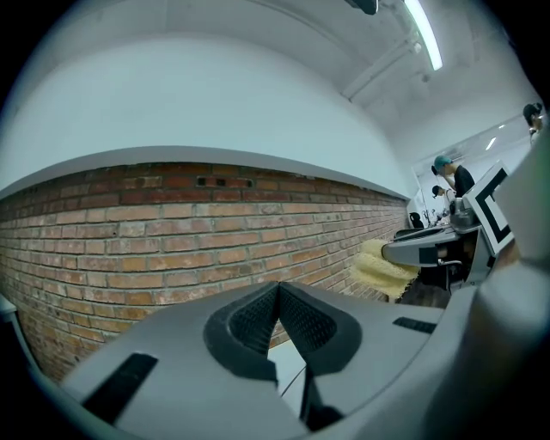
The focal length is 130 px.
Q: Work out how far point (327,121) is from the camera's viewpoint.
A: 739 mm
Q: What distance is point (210,115) from the camera at?
A: 362 mm
Q: Where along the depth axis is point (352,174), counting from the camera?
A: 712 mm
Q: Depth reading at point (189,268)?
A: 375 mm
Q: Camera distance of point (267,266)?
A: 500 mm
